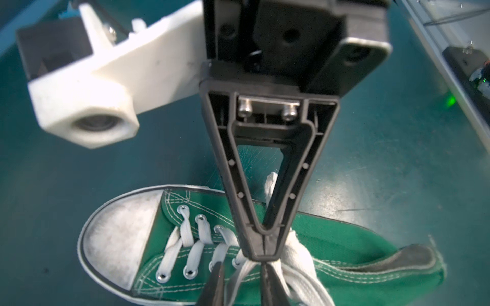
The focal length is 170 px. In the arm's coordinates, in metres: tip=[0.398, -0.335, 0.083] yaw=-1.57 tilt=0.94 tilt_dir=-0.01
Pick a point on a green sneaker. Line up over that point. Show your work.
Green sneaker: at (155, 238)
Going straight down, the gripper lands at: (239, 263)
Gap right in the picture ≈ -0.062 m
Gap up in the picture ≈ 0.015 m
Picture right, in the arm's axes = (cos(yaw), sin(yaw)) = (cos(-1.57), sin(-1.57)) = (0.001, -1.000)
Picture up, in the arm's axes = (-sin(yaw), cos(yaw)) = (1.000, 0.001)
Move = gap right * picture right + gap up * picture up = -0.062 * (0.001, -1.000) + 0.015 * (1.000, 0.001) = (0.015, 0.062) m
Target = tip + move = (0.398, -0.335) + (0.015, 0.062) = (0.413, -0.273) m
Distance to move = sqrt(0.015^2 + 0.062^2) = 0.064 m
Lined up already (within 0.02 m)? 0.064 >= 0.02, so no
